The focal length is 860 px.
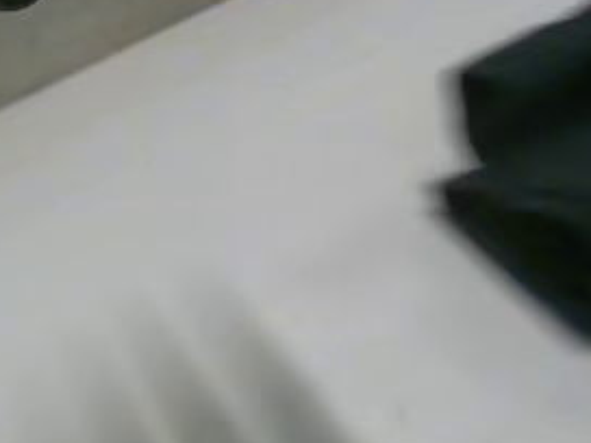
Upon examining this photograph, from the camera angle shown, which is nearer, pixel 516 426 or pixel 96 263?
pixel 516 426

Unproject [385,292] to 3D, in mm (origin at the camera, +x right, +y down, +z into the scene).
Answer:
(31, 24, 293)

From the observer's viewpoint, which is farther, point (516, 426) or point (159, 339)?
point (159, 339)

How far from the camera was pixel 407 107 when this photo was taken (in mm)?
413

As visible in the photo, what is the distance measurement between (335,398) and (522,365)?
55mm

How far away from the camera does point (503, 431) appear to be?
22.4cm

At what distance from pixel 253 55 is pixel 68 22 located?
19.4cm

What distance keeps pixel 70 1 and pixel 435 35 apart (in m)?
0.32

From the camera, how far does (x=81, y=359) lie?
0.32 meters

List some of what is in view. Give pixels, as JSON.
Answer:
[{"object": "shorts", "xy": [566, 192]}]

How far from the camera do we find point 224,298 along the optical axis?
0.32m

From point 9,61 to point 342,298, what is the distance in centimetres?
46.5

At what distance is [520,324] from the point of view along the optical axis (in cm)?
25.7

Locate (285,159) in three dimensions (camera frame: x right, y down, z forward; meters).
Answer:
(-0.005, -0.029, 0.408)

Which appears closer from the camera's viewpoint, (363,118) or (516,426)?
(516,426)

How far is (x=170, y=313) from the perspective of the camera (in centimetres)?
32.6

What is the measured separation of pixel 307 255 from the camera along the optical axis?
32.9cm

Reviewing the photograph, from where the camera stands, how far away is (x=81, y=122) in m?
0.57
